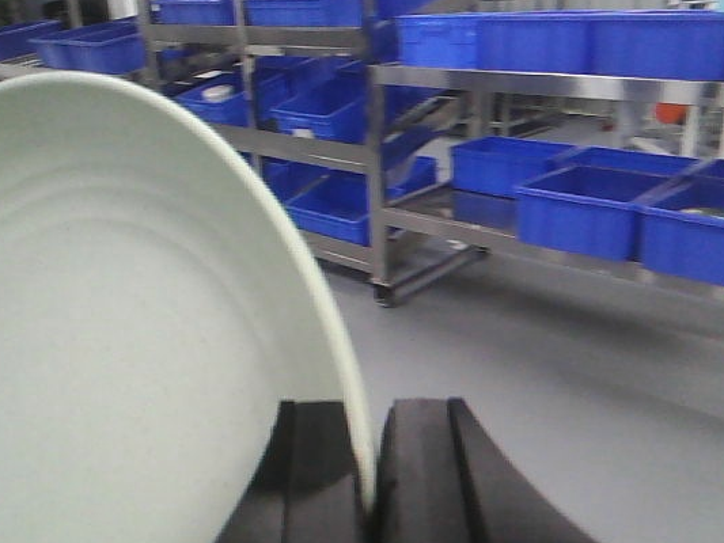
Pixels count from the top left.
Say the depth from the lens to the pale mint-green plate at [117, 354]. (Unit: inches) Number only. 7.2
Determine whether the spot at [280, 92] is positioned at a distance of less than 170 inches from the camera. Yes
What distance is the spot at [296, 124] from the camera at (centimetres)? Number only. 247.1
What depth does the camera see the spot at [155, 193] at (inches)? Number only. 6.9
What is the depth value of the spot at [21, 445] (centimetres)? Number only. 18.8
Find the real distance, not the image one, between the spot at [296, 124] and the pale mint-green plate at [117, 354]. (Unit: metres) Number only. 2.363
